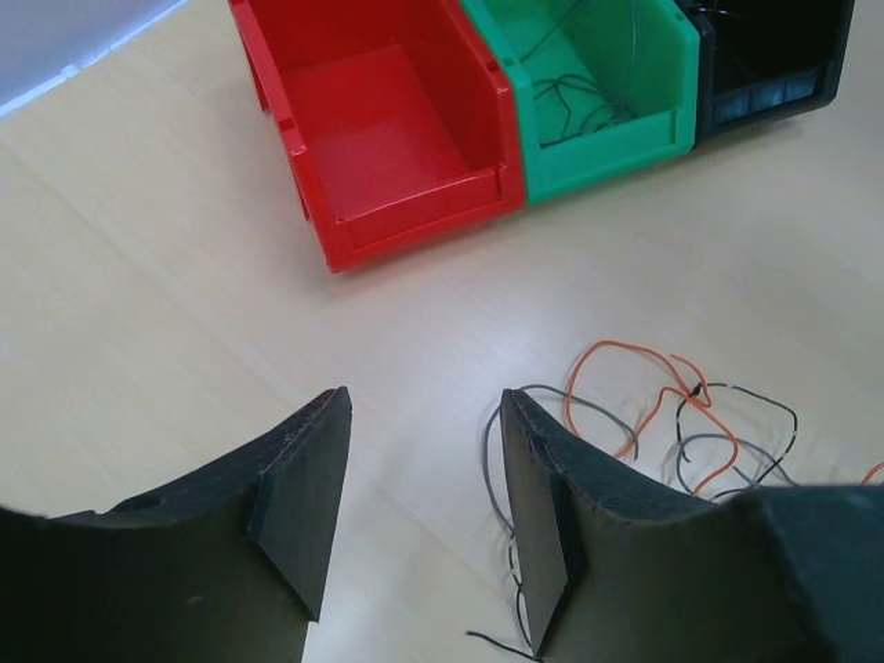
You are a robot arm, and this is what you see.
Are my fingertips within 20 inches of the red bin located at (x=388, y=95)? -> yep
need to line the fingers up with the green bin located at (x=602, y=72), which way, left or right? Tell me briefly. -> Right for the green bin located at (x=602, y=72).
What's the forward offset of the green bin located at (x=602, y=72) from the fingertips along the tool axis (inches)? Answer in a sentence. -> It's 11.9 inches.
